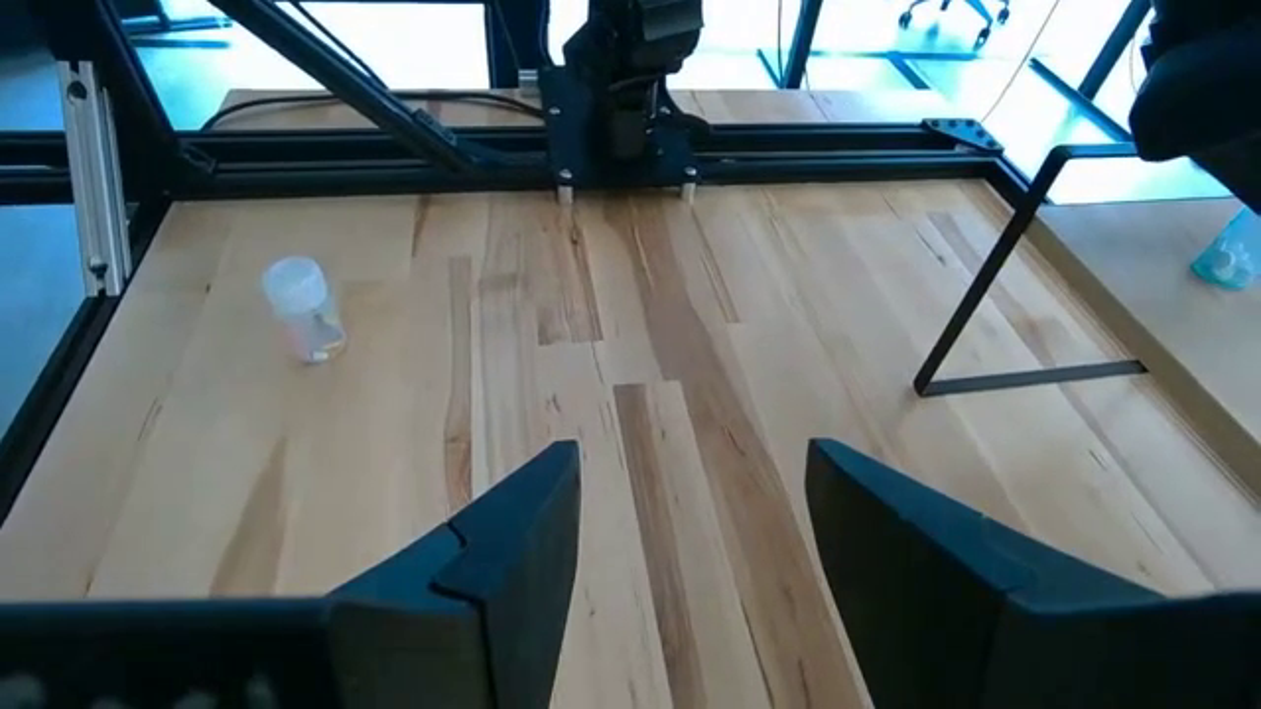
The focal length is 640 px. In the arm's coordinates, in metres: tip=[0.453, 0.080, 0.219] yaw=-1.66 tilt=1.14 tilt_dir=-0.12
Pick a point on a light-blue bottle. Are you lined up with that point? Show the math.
Light-blue bottle: at (1228, 264)
Going straight down, the gripper lands: below the picture
Error right in the picture ≈ 0.261 m
Error up in the picture ≈ 0.171 m
Picture right, in the arm's axes = (cos(yaw), sin(yaw)) = (cos(-1.66), sin(-1.66)) = (-0.089, -0.996)
Picture up, in the arm's axes = (-sin(yaw), cos(yaw)) = (0.996, -0.089)
Move = error right · picture right + error up · picture up = 0.261 · (-0.089, -0.996) + 0.171 · (0.996, -0.089) = (0.147, -0.275) m
New position = tip + move = (0.453, 0.080) + (0.147, -0.275) = (0.600, -0.195) m
Distance to move = √(0.147² + (-0.275)²) = 0.312 m
Lined up (within 0.02 m)? 0.312 ≥ 0.02, so no
